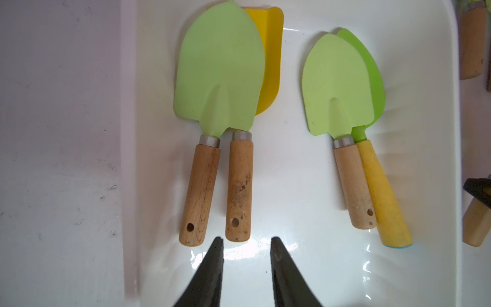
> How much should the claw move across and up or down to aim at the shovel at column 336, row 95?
Right: 10 centimetres and up: 6 centimetres
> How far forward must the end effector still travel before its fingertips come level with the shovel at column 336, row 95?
~13 centimetres
